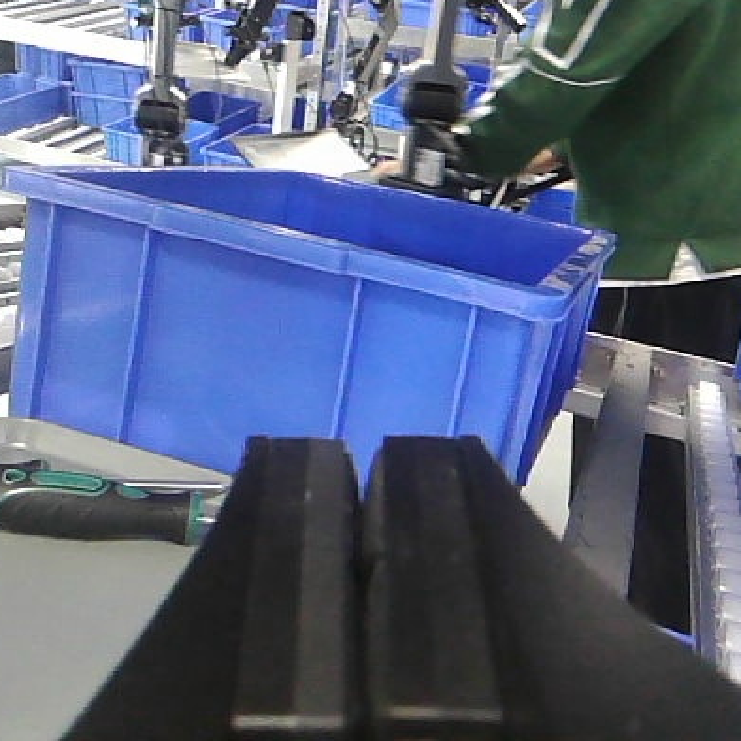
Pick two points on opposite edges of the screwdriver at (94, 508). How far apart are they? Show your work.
True size ≈ 2.9 cm
Edge pixels: (91, 537), (99, 478)
Apparent size = √((99 − 91)² + (537 − 478)²) = 60 px
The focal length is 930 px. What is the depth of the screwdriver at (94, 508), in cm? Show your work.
Depth = focal length × true size / apparent size = 930 × 2.9 / 60 = 45.0 cm
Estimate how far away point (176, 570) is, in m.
0.463
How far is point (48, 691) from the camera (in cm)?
36.8
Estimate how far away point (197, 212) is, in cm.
53.9
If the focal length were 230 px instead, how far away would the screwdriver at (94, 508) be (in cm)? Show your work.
Depth = focal length × true size / apparent size = 230 × 2.9 / 60 = 11.1 cm
